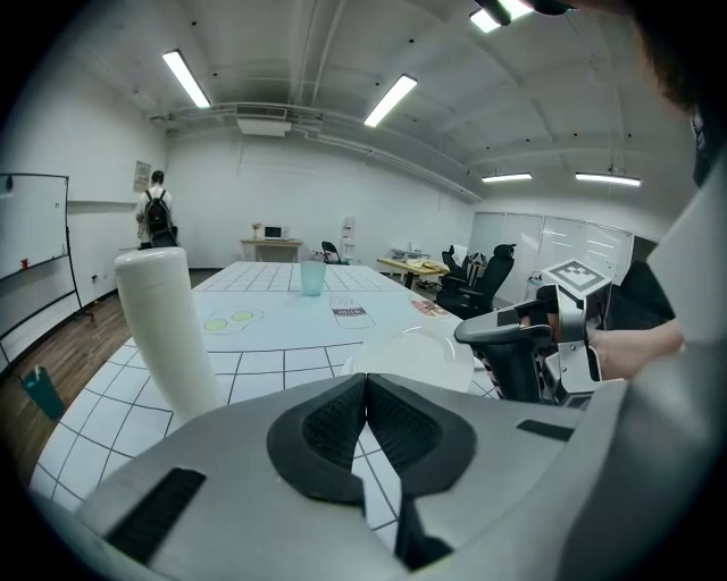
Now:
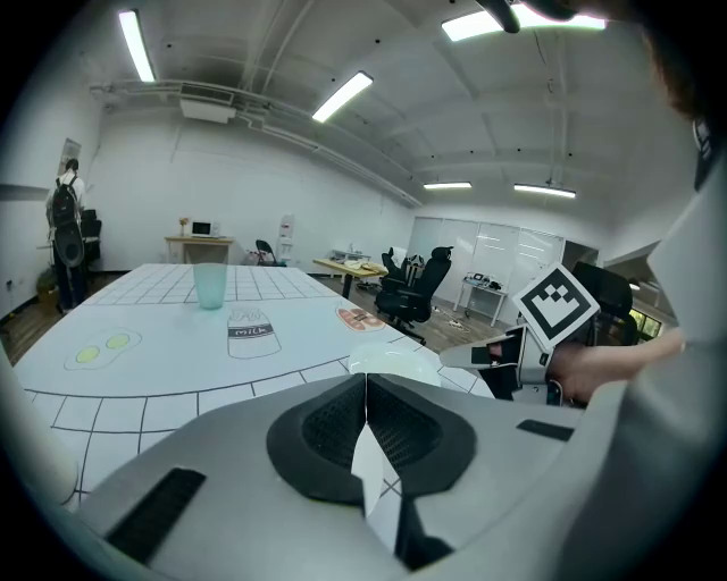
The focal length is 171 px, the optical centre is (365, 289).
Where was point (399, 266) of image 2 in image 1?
[460, 264]
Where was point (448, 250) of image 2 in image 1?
[510, 247]
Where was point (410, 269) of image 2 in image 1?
[471, 268]
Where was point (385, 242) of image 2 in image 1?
[445, 240]
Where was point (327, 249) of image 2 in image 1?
[387, 248]
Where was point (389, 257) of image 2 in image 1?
[449, 255]
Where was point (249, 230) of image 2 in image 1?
[314, 233]
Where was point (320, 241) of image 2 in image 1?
[381, 240]
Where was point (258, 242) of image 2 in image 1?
[323, 243]
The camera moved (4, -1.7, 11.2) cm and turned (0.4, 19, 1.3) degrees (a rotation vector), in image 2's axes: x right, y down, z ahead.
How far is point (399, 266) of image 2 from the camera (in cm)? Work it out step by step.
Same point in image 1: (460, 264)
Lens distortion: too large to triangulate
Depth by eye ≈ 302.5 cm
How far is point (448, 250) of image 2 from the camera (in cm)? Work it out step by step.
Same point in image 1: (510, 247)
Lens distortion: too large to triangulate
Depth by eye ≈ 168.9 cm
